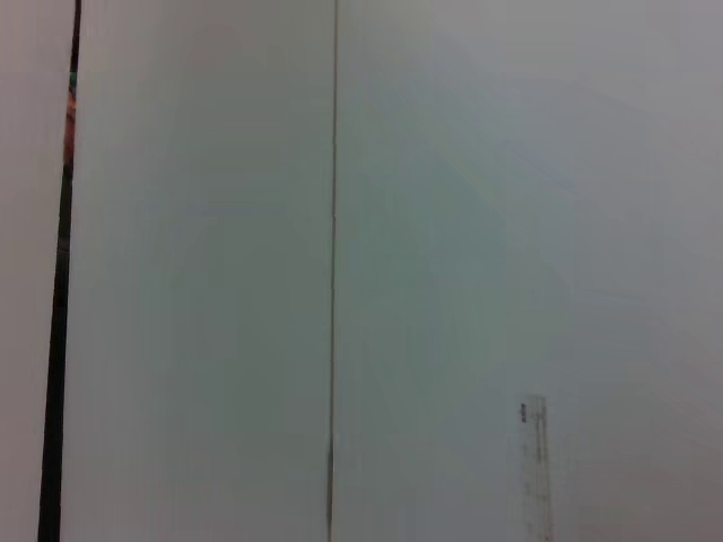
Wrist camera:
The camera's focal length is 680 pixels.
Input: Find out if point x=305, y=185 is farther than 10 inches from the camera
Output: yep
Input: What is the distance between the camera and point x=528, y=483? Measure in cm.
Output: That's 37.9 centimeters.
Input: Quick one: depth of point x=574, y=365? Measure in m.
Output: Estimated at 0.367 meters.
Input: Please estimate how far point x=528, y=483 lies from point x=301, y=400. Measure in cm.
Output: 18.2 centimeters or so.
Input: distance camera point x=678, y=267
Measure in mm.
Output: Somewhere near 338 millimeters.
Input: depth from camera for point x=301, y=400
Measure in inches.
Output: Looks like 19.5 inches.
